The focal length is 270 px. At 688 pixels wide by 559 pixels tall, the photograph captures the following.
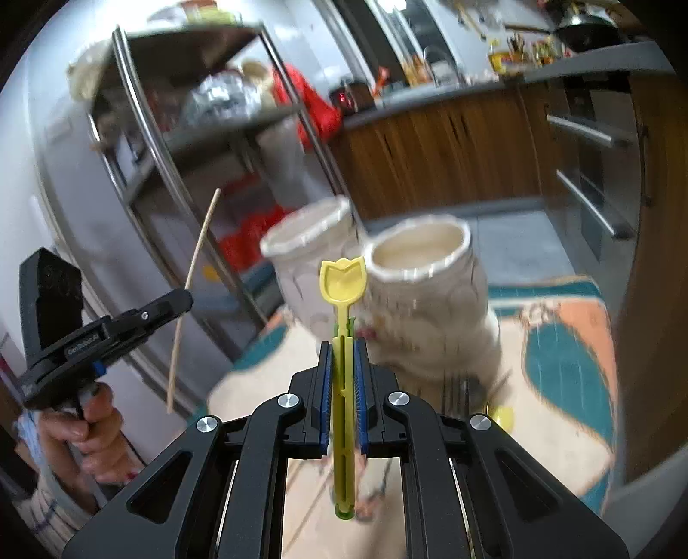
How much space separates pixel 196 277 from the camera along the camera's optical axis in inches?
30.50

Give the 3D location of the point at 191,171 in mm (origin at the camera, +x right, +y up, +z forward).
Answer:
(-547, 401, 768)

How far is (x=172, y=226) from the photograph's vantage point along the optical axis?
2.374 ft

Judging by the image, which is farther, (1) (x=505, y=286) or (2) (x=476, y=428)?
(1) (x=505, y=286)

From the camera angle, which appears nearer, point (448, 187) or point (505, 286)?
point (505, 286)

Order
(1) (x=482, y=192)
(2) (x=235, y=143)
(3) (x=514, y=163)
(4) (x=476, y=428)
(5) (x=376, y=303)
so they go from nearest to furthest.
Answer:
(4) (x=476, y=428), (5) (x=376, y=303), (2) (x=235, y=143), (3) (x=514, y=163), (1) (x=482, y=192)

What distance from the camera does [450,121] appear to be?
1.137m

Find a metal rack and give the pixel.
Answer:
(181,129)

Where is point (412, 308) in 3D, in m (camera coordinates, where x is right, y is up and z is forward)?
(0.042, -0.015, 0.162)

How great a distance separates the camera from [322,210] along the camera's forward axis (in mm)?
228

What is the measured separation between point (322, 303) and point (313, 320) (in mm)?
20

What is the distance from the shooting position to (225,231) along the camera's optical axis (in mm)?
897

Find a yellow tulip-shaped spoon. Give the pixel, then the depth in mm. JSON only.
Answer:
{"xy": [343, 280], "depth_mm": 131}

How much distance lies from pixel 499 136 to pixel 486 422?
1.518 metres

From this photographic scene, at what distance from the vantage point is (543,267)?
0.895m

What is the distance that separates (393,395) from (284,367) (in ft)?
0.831

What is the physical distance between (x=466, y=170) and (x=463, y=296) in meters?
1.434

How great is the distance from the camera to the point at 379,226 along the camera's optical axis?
1.755 metres

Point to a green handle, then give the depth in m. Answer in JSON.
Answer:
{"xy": [501, 415], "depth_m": 0.159}

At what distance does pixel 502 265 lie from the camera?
1027mm
